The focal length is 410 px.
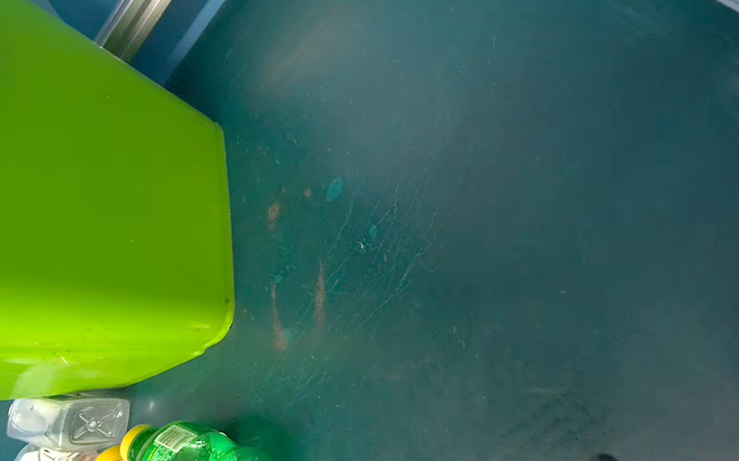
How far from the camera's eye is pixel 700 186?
0.203 meters

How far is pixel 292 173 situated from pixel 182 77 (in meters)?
0.267

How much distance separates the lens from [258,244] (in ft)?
1.215

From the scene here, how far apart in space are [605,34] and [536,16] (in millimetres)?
47

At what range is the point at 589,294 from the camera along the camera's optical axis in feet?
0.712

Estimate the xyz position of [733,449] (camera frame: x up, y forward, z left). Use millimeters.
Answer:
(-89, 171, -157)

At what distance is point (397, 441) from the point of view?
0.253 m

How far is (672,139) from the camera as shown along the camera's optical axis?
21.5 cm

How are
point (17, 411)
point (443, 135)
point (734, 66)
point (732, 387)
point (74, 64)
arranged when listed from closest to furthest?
point (732, 387) → point (734, 66) → point (443, 135) → point (74, 64) → point (17, 411)

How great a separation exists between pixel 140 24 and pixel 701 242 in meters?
0.526

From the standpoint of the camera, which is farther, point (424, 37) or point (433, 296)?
point (424, 37)

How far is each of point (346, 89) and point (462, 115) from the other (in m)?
0.117

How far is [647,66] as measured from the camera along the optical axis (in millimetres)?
231

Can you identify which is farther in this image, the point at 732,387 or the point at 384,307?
the point at 384,307

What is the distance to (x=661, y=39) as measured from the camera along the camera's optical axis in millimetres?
231

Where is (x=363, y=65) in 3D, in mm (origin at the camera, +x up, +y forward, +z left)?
(132, 355, 5)

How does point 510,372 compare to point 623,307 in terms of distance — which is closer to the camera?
point 623,307

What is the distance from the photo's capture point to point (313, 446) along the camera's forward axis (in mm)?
286

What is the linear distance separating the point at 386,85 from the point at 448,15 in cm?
6.6

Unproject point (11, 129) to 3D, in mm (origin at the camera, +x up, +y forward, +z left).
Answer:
(59, 258, 225)

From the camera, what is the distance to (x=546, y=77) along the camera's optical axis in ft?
0.861

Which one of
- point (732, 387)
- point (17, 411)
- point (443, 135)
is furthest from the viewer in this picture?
point (17, 411)

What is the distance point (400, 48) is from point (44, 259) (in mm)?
286
